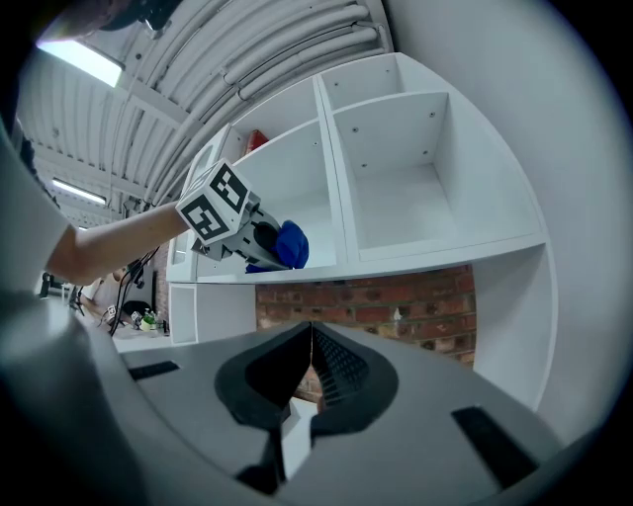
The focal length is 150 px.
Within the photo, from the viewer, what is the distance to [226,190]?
160 millimetres

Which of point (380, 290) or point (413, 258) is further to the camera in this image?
point (380, 290)

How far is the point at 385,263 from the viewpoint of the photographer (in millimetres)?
165

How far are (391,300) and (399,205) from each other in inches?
11.19

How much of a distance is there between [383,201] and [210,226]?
0.43m

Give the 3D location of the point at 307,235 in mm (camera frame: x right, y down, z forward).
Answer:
(-30, -52, 506)

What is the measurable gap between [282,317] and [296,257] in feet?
1.34

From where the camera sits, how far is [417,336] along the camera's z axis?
0.35 metres

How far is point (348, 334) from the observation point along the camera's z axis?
0.09 m

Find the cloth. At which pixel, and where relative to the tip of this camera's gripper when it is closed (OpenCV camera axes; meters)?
(292, 245), offset (-0.031, -0.062, 0.129)

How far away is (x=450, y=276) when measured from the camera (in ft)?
1.13

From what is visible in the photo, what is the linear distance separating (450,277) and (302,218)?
0.51m

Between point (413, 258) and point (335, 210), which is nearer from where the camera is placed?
point (413, 258)

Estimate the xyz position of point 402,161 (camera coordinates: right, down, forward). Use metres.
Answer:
(0.255, -0.265, 0.369)

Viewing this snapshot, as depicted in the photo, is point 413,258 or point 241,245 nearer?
point 413,258

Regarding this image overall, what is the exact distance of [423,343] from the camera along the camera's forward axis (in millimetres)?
343

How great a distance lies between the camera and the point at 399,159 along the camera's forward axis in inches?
14.26

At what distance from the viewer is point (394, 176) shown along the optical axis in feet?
1.34
